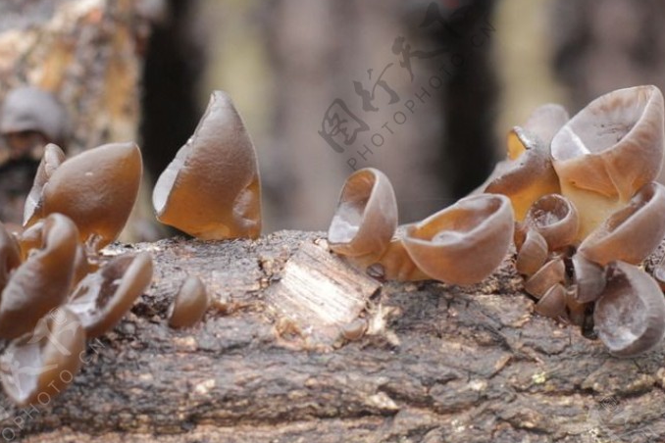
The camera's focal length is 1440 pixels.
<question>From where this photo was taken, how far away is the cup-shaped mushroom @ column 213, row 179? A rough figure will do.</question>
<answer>Looks like 50 cm.</answer>
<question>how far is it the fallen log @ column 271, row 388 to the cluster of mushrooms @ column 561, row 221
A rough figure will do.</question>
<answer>12 cm or so.</answer>
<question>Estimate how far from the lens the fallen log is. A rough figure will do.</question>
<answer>The fallen log sits about 50 cm away.</answer>
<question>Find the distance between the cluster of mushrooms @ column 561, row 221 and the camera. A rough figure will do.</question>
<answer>Roughly 51 cm.</answer>
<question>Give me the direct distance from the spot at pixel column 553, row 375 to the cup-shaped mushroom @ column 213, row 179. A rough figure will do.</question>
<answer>That's roughly 14 cm.</answer>
